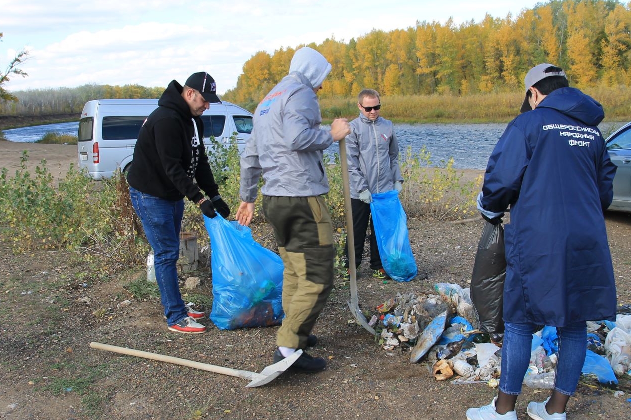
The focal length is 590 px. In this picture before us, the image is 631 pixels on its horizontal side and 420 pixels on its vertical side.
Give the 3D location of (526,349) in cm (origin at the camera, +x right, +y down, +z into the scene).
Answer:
(99, 66, 274)

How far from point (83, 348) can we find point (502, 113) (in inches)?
1971

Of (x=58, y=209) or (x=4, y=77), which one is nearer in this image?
(x=58, y=209)

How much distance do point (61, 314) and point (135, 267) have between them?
109cm

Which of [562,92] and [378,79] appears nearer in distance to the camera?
[562,92]

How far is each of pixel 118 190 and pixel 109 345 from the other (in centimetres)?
222

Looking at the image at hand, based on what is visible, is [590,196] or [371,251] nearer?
[590,196]

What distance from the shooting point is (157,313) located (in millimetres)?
4607

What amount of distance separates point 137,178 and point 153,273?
1.34 meters

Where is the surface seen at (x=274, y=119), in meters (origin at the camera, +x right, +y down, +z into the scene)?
(-0.23, -0.51, 3.32)

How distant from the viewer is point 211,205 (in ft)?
13.3

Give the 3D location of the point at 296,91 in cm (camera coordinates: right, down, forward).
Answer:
(-10, -67, 331)

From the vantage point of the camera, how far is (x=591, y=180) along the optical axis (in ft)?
8.60

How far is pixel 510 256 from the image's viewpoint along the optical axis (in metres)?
2.69

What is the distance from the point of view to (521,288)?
8.66 ft

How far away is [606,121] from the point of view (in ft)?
119

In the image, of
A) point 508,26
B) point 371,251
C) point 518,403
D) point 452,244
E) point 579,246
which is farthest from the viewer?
point 508,26

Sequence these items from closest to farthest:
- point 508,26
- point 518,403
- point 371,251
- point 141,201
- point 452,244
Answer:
point 518,403 → point 141,201 → point 371,251 → point 452,244 → point 508,26

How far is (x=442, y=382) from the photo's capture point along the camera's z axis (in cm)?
339

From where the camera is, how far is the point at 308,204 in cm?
331

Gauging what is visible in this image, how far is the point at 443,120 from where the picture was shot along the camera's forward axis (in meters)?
52.6

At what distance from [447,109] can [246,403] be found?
5404cm

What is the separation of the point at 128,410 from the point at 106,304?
6.24 feet
